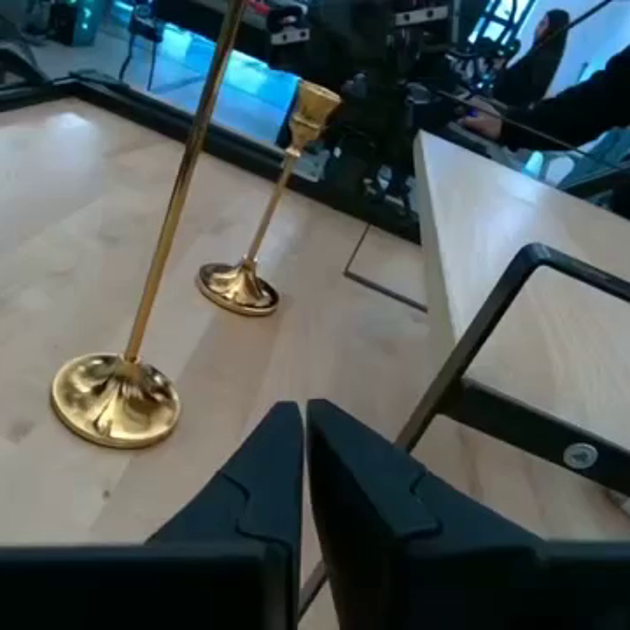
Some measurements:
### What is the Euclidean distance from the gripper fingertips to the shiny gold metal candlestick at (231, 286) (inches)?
It's 12.5in.

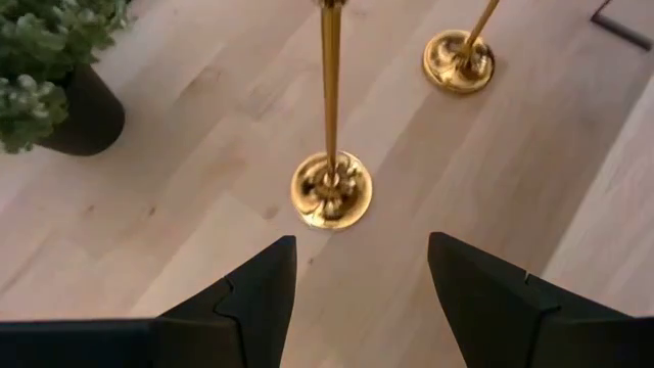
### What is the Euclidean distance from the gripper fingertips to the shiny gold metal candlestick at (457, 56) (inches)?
It's 10.4in.

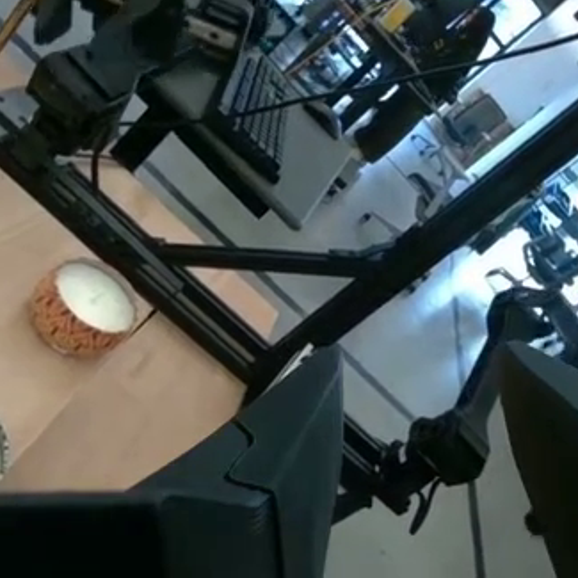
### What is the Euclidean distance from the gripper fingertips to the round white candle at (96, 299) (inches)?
It's 12.5in.

